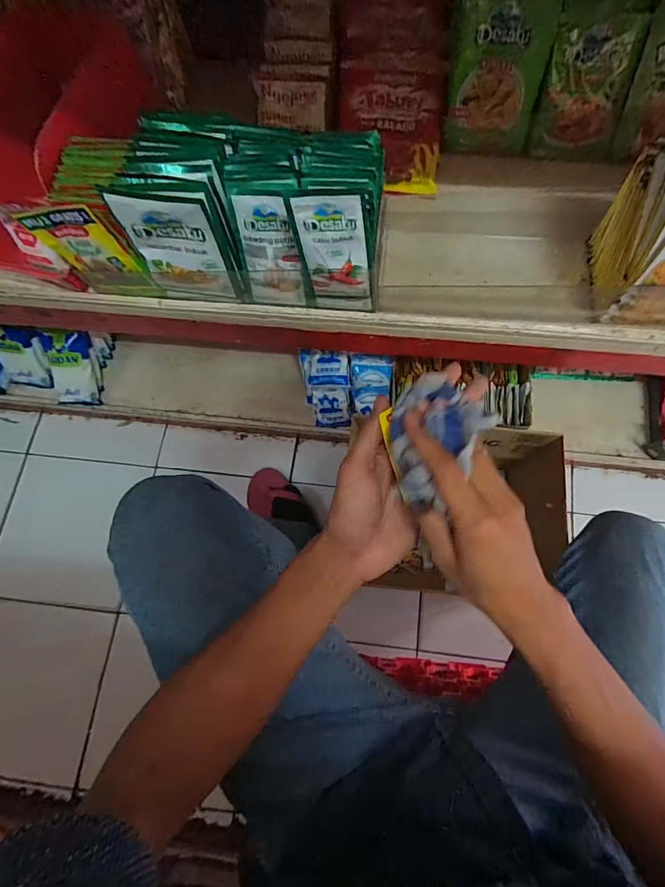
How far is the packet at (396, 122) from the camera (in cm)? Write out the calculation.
Opposite edges: (388, 69), (388, 193)
Real size: about 14.0 cm
Size in pixels = 193 - 69 = 124 px
Focal length: about 400 px
Depth = focal length * real size / size in pixels = 400 * 14.0 / 124 = 45.2 cm
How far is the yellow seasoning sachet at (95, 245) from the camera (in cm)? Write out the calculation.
Opposite edges: (13, 215), (160, 295)
Real size: about 15.8 cm
Size in pixels = sqrt((160 - 13)^2 + (295 - 215)^2) = 167 px
Depth = focal length * real size / size in pixels = 400 * 15.8 / 167 = 37.8 cm
